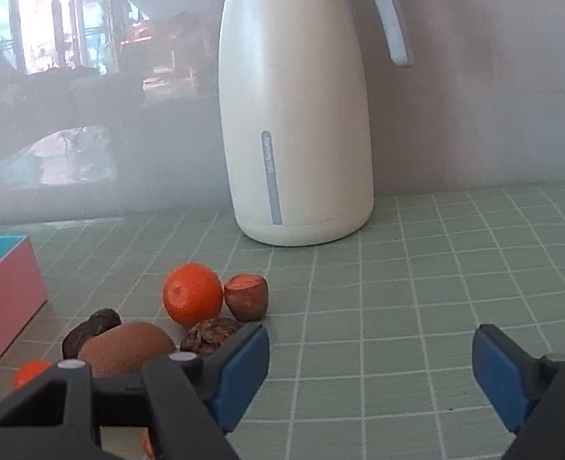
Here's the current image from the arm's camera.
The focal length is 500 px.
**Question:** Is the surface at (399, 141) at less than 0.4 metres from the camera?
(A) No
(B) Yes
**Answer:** A

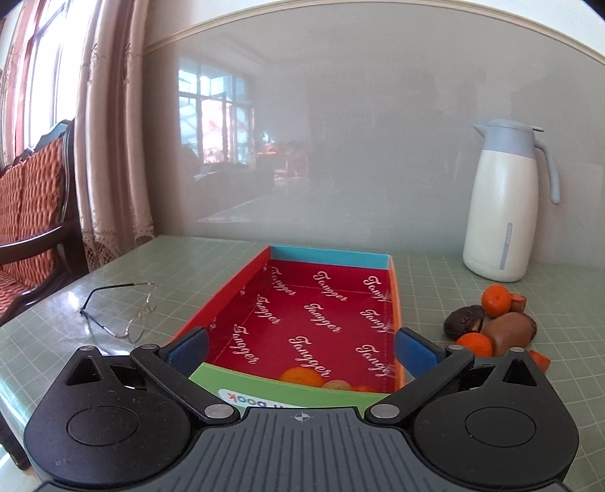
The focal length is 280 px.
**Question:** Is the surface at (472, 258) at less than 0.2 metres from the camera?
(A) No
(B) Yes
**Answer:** A

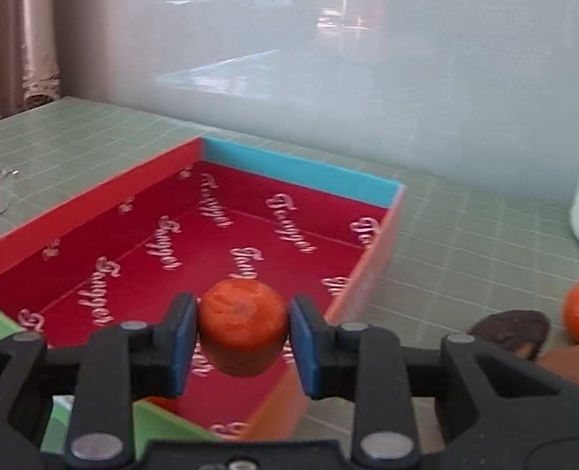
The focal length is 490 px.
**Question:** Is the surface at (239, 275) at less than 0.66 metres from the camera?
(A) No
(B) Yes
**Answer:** B

